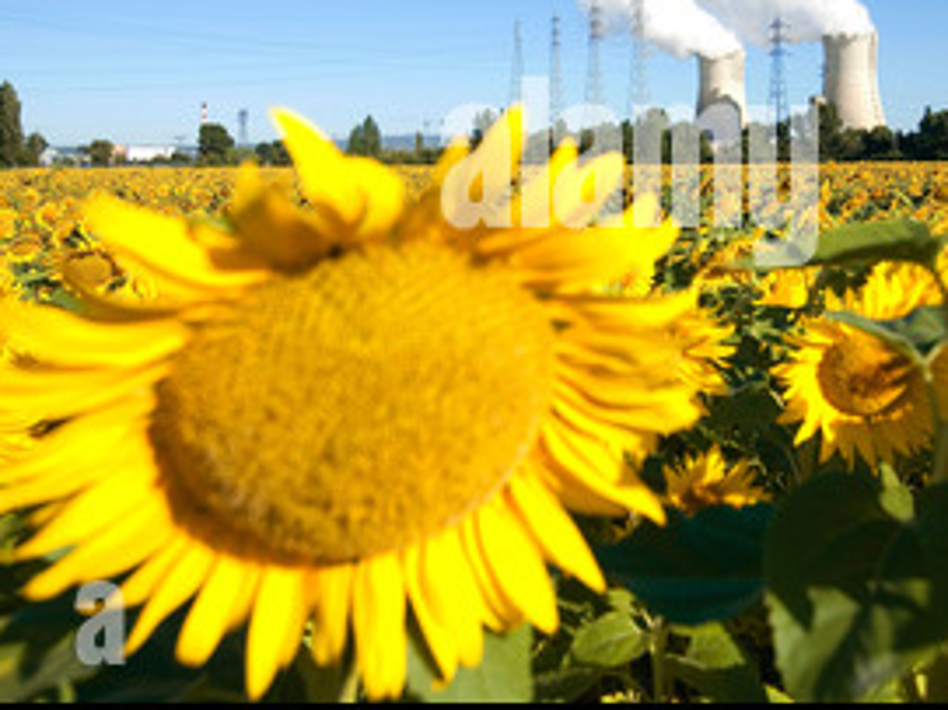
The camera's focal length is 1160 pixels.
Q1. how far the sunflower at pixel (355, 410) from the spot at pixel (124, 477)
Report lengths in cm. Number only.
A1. 10.5

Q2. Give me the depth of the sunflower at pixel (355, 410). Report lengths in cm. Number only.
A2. 38.4

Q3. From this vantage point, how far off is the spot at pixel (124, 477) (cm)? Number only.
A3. 42.3

